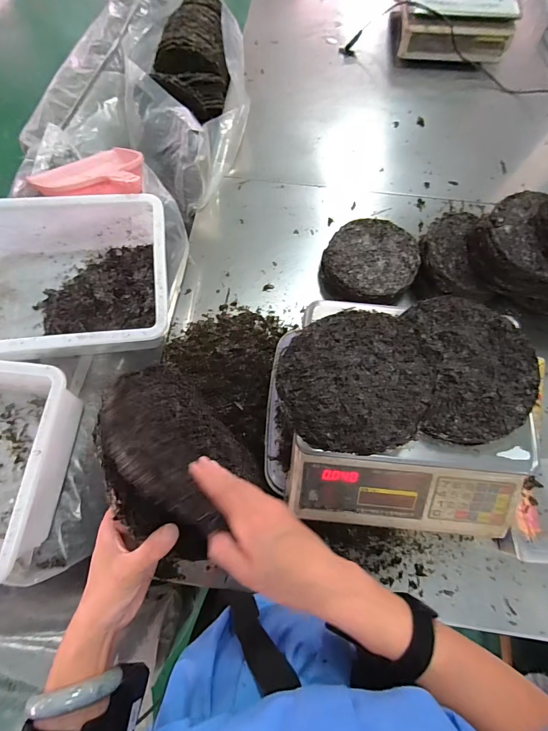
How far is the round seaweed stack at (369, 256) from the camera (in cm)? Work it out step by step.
Opposite edges: (320, 262), (420, 262)
Physical size ≈ 23.9 cm
Apparent size = 420 − 320 = 100 px
Focal length ≈ 360 px
Distance from the camera = focal length × physical size / apparent size = 360 × 23.9 / 100 = 86.0 cm
